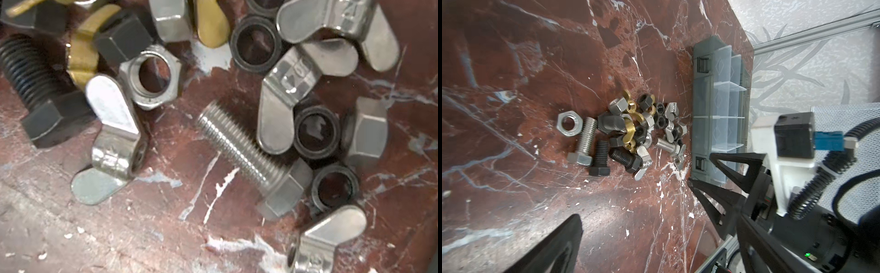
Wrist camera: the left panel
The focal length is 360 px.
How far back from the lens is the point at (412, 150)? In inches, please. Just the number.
6.1

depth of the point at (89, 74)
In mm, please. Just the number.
152

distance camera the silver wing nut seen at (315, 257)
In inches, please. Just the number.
5.8

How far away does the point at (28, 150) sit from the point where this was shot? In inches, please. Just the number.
6.7

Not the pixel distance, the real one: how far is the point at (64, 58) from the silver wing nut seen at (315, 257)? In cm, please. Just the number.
13.0

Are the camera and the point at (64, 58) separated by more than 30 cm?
No.

